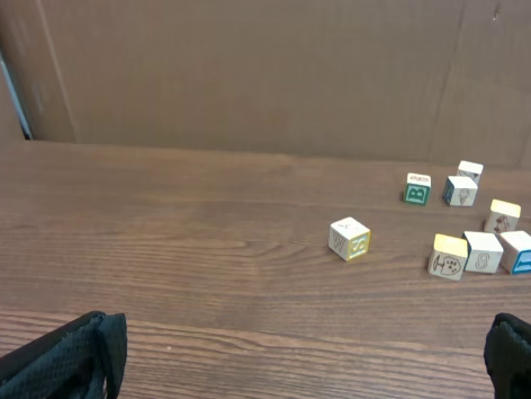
Could you tell me how far to the left or right the cream cube at [501, 223] is from the fingers? A rough figure will do. Don't use digits.
Right twenty-four centimetres.
how far is the hand from the wooden cube at [484, 244] at the finger tips
A rough figure will do. Don't use digits.
Thirty-three centimetres.
Moving forward 70 centimetres along where it's aimed, does the hand stay short of the cream cube at [501, 223]? Yes or no?
No.
